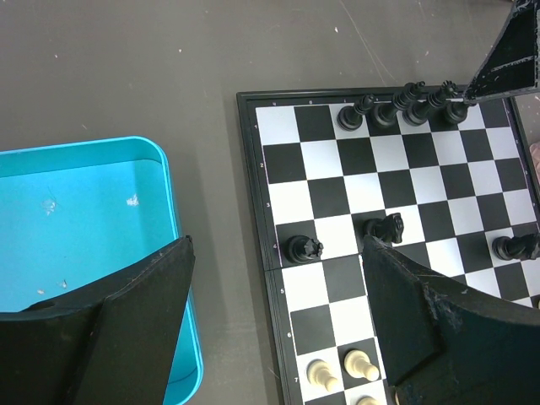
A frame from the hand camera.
If you push the black pawn at (351, 114) sideways from its left side, as seen from the camera, does it move toward the gripper or away from the gripper?
=> Away from the gripper.
Would a small leftward shift of the gripper, as seen by the wrist camera, take it away from or toward the black pawn at (351, 114)?
=> Away from.
Placing a thin print of this photo face up on a lightbox and looking down, which side would the board at (460, 181) appear on: left or right?
=> Right.
